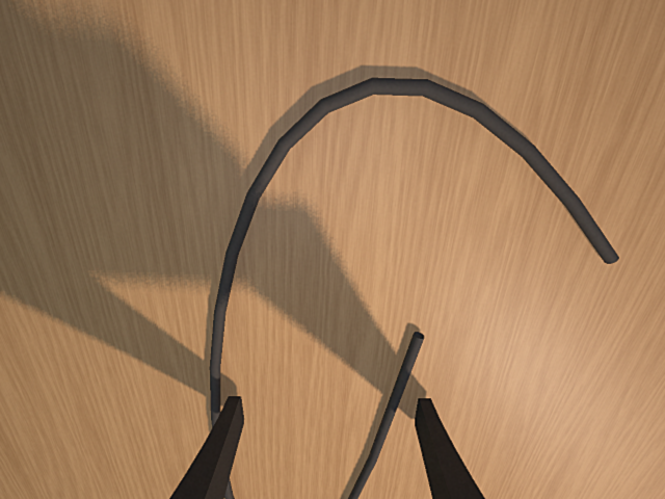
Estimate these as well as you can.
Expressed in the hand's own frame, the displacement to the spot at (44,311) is 10.3 cm to the left, 4.2 cm up and 0.5 cm forward.
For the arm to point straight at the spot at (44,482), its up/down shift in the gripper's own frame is 5.8 cm down.
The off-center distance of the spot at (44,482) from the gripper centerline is 13.9 cm to the left.
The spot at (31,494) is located 16.3 cm from the end effector's fingertips.
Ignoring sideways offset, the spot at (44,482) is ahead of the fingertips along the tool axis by 0.6 cm.
